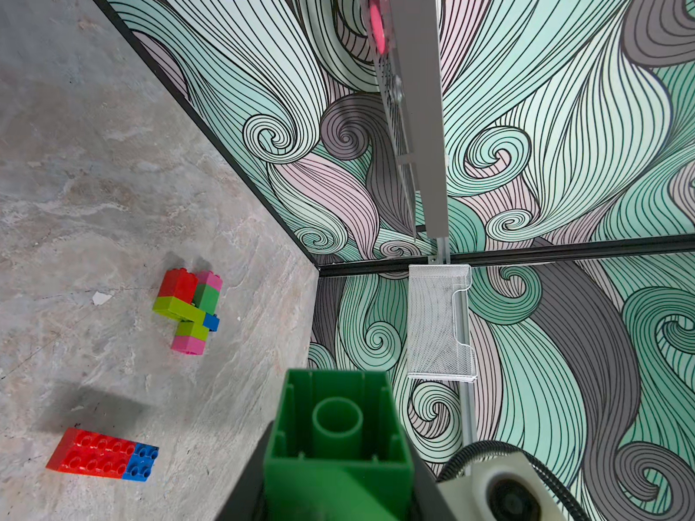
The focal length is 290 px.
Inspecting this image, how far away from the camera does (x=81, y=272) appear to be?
316 mm

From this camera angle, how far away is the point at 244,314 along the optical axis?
1.889 ft

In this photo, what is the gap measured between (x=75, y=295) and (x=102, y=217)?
0.092 m

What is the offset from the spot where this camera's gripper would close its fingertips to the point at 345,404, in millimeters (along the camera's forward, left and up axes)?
(-10, -5, 13)

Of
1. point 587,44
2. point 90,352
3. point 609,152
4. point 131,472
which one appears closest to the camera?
point 131,472

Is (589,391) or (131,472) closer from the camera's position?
(131,472)

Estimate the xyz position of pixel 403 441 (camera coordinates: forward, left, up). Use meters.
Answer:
(0.074, -0.014, -0.043)

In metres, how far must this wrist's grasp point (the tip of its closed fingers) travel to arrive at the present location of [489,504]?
0.105

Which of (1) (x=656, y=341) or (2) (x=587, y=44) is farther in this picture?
(1) (x=656, y=341)

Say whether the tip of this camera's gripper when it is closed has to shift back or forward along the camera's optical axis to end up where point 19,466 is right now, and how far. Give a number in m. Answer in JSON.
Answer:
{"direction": "forward", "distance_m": 0.159}

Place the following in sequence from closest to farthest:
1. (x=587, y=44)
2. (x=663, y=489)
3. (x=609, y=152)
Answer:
(x=587, y=44) → (x=609, y=152) → (x=663, y=489)

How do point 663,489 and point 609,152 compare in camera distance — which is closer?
point 609,152

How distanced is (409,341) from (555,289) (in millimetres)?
403

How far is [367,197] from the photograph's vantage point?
0.706 meters

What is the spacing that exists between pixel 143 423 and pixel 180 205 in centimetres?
29.8

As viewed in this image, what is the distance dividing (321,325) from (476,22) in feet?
2.441

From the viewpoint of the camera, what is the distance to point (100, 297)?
33.2cm

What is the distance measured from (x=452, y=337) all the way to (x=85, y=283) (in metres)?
0.723

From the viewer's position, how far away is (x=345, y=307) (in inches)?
35.87

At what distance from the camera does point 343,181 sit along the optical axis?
2.185 feet

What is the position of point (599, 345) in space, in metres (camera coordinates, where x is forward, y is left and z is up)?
(0.728, -0.598, -0.190)

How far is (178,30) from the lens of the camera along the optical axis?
422 mm

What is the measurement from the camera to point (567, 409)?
701mm

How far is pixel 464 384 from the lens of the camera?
75.4cm

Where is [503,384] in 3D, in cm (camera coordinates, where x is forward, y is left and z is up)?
(74.9, -38.7, -29.2)

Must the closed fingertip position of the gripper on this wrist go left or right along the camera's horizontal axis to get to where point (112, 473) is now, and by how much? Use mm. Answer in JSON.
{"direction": "left", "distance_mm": 232}

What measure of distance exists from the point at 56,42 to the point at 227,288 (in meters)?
0.374
